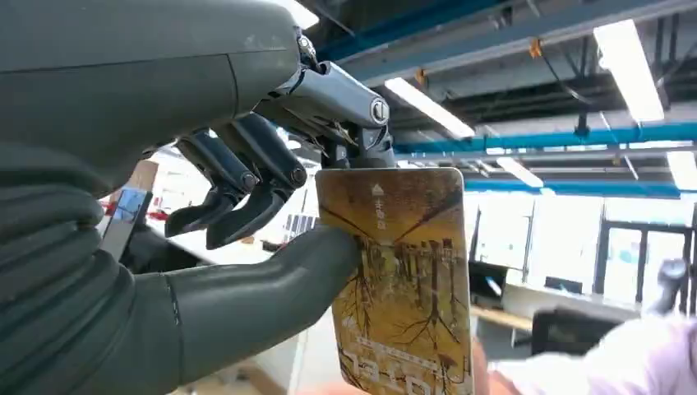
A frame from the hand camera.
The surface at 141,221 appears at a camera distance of 1029 mm.
